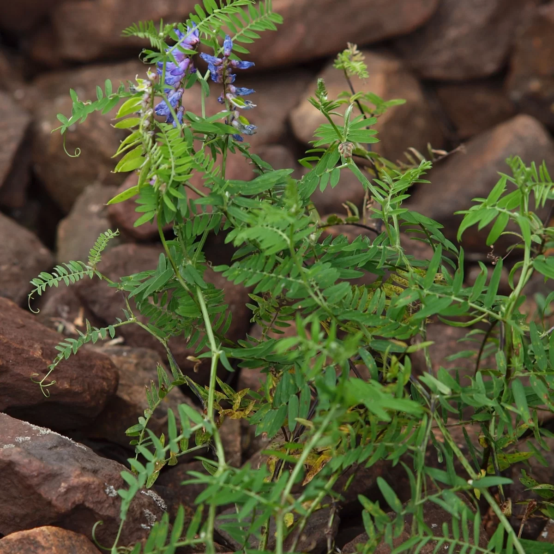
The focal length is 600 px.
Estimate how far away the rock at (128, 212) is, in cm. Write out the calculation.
Edge pixels: (130, 173), (156, 237)
True span ≈ 29.8 cm
Apparent span = √((156 - 130)² + (237 - 173)²) = 69 px
Distance = focal length × true span / apparent span = 600 × 29.8 / 69 = 259.1 cm
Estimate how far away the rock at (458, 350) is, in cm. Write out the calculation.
Edge pixels: (410, 357), (495, 357)
True span ≈ 32.6 cm
Apparent span = 495 - 410 = 85 px
Distance = focal length × true span / apparent span = 600 × 32.6 / 85 = 230.1 cm
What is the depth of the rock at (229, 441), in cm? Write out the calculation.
Edge pixels: (229, 417), (231, 465)
True span ≈ 16.3 cm
Apparent span = √((231 - 229)² + (465 - 417)²) = 48 px
Distance = focal length × true span / apparent span = 600 × 16.3 / 48 = 203.8 cm
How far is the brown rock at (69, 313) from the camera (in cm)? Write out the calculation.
Edge pixels: (48, 288), (82, 331)
True span ≈ 22.5 cm
Apparent span = √((82 - 48)² + (331 - 288)²) = 55 px
Distance = focal length × true span / apparent span = 600 × 22.5 / 55 = 245.5 cm
